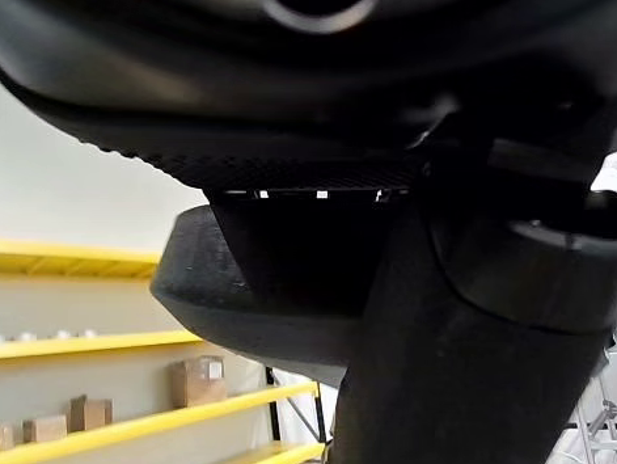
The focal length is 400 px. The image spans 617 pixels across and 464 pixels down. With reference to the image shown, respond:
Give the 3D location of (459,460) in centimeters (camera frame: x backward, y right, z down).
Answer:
(-6.8, 2.7, 4.2)

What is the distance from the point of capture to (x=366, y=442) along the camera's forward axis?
0.07m

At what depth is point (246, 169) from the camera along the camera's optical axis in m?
0.08

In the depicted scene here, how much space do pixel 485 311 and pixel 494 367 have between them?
0.41 inches

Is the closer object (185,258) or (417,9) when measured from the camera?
(417,9)

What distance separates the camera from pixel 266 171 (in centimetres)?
8.0

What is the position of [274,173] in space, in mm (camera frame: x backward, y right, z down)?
(-82, -7, -12)

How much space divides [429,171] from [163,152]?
4.7cm

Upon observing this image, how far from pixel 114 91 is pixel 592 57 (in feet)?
0.22

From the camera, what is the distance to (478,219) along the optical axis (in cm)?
6.1

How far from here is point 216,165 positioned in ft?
0.26

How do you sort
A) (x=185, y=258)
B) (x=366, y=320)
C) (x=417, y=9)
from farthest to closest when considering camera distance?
(x=185, y=258) → (x=366, y=320) → (x=417, y=9)

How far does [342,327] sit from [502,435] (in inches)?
1.67

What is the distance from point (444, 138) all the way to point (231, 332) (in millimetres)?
77

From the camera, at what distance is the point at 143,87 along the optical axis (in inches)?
2.50

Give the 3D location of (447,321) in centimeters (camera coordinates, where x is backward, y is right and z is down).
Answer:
(-6.4, 2.3, 1.5)

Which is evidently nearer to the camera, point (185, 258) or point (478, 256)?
point (478, 256)

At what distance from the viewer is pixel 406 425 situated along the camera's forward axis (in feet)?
0.22

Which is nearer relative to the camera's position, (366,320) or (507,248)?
(507,248)

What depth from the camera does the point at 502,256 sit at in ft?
0.19

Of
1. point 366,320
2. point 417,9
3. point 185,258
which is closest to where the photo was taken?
point 417,9

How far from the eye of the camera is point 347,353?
0.10 meters

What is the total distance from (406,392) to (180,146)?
5.8 centimetres
